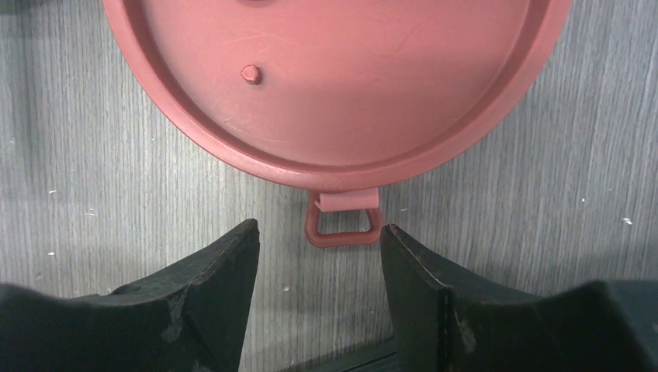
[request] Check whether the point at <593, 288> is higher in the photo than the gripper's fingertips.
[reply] No.
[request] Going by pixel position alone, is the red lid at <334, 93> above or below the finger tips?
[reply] The red lid at <334, 93> appears above the finger tips in the picture.
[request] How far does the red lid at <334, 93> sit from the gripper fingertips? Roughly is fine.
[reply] I'd put it at 0.06 m.
